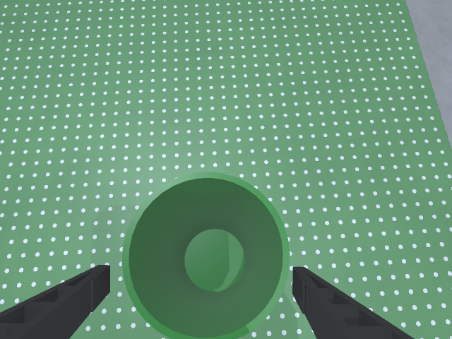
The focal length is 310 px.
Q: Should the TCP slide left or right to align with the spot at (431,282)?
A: right
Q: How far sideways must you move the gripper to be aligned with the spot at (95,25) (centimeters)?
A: left: 11.8 cm
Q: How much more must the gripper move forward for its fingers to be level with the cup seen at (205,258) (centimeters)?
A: ~8.8 cm
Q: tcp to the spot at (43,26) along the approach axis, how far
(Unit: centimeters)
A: ~16.9 cm
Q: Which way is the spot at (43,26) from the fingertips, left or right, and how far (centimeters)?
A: left: 17.0 cm
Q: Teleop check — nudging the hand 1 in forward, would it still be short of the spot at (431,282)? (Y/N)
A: Y
